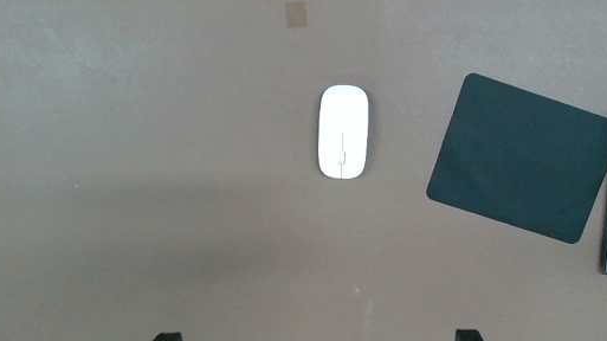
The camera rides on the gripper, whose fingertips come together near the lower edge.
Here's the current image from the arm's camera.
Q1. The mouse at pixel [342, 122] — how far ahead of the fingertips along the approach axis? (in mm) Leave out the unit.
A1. 391

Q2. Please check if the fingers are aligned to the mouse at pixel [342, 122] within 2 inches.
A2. no

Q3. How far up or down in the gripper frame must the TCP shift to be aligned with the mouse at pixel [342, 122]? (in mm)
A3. up by 80

